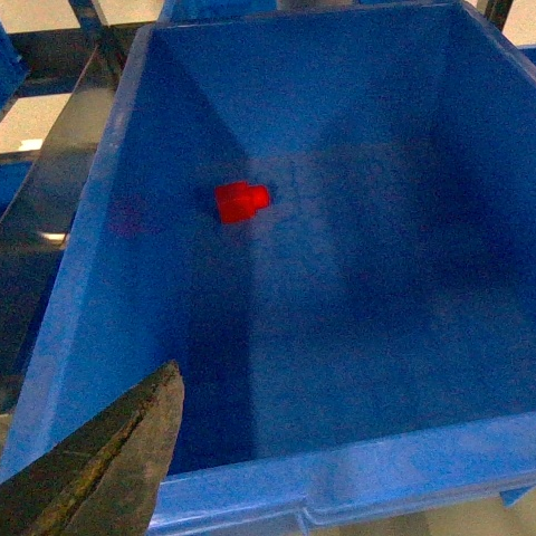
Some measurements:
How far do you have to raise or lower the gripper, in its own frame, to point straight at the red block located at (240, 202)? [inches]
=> The TCP, moving up or down in the gripper frame to center on the red block located at (240, 202), needs to go 4.3 inches down.
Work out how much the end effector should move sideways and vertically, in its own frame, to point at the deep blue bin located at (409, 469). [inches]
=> To center the deep blue bin located at (409, 469) on the tool axis, the gripper moves 0.8 inches to the right and 2.9 inches down.
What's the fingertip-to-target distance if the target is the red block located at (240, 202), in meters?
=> Around 0.426 meters, I'd say.
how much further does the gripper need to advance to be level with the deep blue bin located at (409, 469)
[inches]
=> Approximately 1.2 inches.
